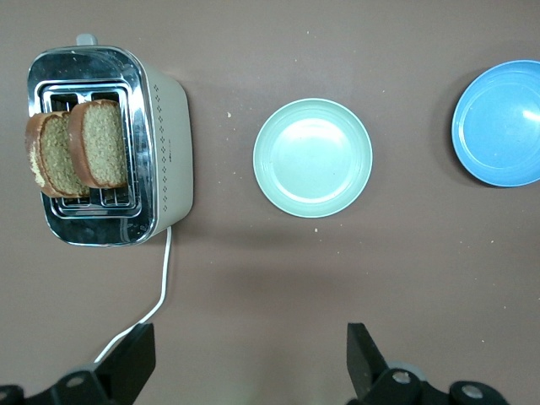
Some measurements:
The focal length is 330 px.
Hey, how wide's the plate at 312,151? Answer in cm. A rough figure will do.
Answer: 20 centimeters
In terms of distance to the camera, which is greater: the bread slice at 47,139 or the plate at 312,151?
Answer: The plate
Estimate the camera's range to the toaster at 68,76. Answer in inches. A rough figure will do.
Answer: 15 inches
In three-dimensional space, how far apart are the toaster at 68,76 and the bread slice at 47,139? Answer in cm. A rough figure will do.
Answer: 8 centimeters
